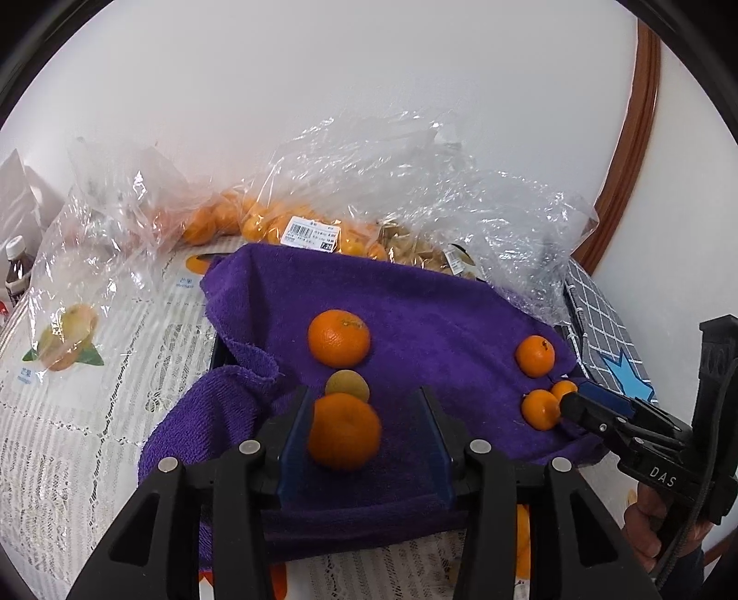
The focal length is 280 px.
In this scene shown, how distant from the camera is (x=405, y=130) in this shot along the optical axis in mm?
258

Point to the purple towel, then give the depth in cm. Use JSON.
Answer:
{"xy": [415, 314], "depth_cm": 26.9}

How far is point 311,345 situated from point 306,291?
70mm

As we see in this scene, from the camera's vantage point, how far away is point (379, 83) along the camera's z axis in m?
0.28

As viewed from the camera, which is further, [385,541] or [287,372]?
[287,372]

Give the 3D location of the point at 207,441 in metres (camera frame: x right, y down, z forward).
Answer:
(-0.064, 0.050, 0.096)

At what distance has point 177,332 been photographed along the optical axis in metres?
0.17

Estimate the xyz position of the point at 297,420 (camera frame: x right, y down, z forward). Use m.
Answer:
(-0.023, 0.034, 0.091)

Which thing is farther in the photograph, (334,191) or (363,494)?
(334,191)

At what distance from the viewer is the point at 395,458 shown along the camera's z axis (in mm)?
152

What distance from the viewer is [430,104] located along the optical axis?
12.35 inches

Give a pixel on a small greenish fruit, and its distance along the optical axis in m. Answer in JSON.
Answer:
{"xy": [346, 385], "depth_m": 0.159}

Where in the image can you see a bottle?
(16, 265)

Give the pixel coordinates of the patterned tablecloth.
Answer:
(69, 438)

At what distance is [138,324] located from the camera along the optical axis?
6.42 inches

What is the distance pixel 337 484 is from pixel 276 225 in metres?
0.26

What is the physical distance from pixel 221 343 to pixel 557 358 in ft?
1.02

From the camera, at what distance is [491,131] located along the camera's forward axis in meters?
0.35

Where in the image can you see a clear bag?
(69, 318)

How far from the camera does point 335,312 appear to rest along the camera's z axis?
0.609 feet

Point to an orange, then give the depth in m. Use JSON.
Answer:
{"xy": [343, 431], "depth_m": 0.127}

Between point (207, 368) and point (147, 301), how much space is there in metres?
0.09

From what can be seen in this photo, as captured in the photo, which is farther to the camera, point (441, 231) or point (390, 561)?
point (441, 231)
